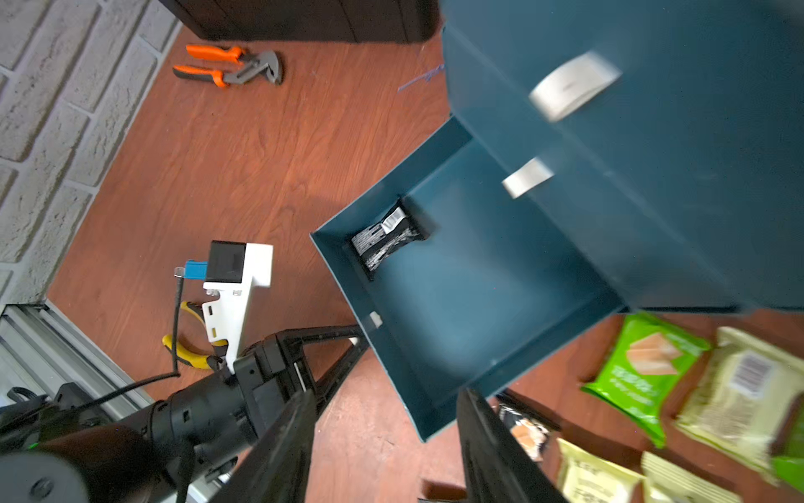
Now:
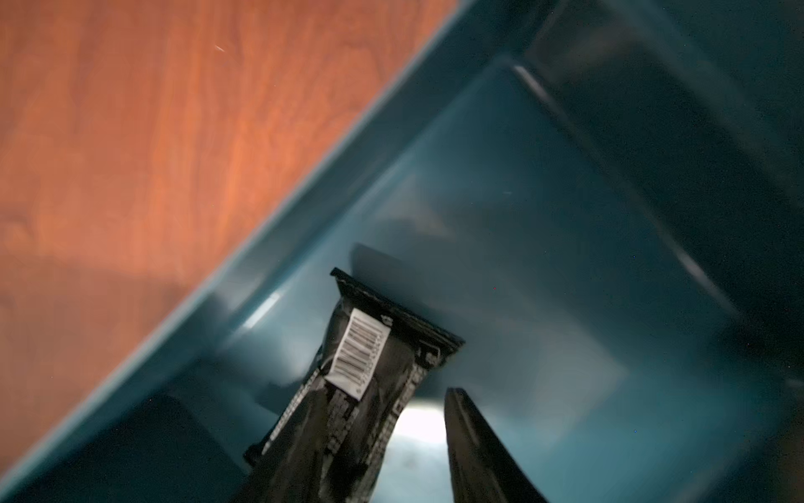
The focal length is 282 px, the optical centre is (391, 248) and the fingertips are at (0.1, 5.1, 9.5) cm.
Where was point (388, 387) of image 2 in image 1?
[398, 233]
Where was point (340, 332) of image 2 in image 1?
[391, 212]
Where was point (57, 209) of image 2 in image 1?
[316, 181]
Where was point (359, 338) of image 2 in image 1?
[395, 215]
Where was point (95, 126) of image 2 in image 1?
[333, 155]
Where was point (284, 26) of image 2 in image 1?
[403, 125]
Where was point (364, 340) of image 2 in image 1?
[396, 216]
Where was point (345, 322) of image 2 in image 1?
[394, 211]
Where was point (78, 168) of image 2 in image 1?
[325, 169]
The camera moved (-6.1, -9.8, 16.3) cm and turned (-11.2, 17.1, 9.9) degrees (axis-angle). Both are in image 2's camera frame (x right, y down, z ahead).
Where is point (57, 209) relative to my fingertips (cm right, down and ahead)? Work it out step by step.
In image 1: (316, 181)
Lens distortion: small
Corrected for the turn = (316, 181) rotated by (11.2, -17.1, -9.9) degrees = (186, 129)
Disparity in x = 186 − 57 = 129 px
Pixels from centre = 186 − 391 = -205 px
Depth = (focal length × move right − pixels from centre × move ahead) / disparity = (282 × (-6.1) − (-205) × 16.3) / 129 = (-1720.2 − (-3341.5)) / 129 = 1621.3 / 129 = 12.6 cm
Right of the camera ≈ -15.0 cm
Down from the camera ≈ -1.6 cm
Offset = (right, down, depth) − fingertips = (-15.0, -1.6, 12.6) − (0.1, 5.1, 9.5) = (-15.1, -6.7, 3.1) cm
Would the fingertips close on that exact spot? no
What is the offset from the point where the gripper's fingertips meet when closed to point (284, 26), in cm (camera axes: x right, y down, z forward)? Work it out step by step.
In image 1: (403, 125)
Lens distortion: small, but non-square pixels can throw off triangulation
Estimated depth ≈ 12.2 cm
Right of the camera ≈ -4.6 cm
Down from the camera ≈ -9.0 cm
Offset = (right, down, depth) − fingertips = (-4.6, -9.0, 12.2) − (0.1, 5.1, 9.5) = (-4.7, -14.1, 2.7) cm
Would the fingertips close on that exact spot? no
